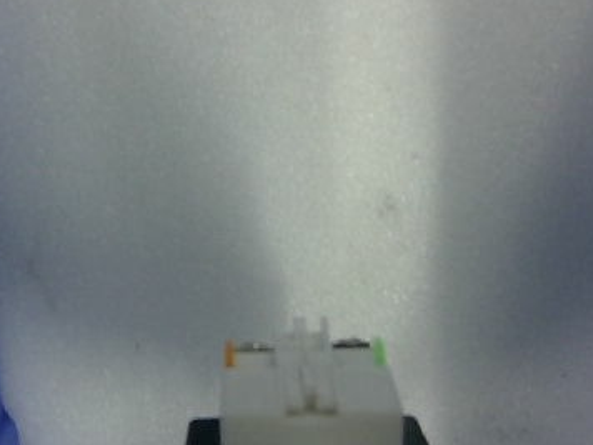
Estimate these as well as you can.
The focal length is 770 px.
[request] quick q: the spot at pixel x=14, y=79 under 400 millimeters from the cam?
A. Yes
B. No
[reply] A
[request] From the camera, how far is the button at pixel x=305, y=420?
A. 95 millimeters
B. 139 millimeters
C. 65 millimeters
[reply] B
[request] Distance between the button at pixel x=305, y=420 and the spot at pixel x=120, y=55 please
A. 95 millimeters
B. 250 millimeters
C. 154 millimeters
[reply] A
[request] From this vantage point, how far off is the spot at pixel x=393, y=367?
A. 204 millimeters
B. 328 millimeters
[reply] A
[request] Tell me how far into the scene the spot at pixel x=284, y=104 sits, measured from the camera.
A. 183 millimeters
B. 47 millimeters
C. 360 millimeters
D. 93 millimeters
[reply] A
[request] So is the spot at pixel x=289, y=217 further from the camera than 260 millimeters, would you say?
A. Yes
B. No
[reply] B
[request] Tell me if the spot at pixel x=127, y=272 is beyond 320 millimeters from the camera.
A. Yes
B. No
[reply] B
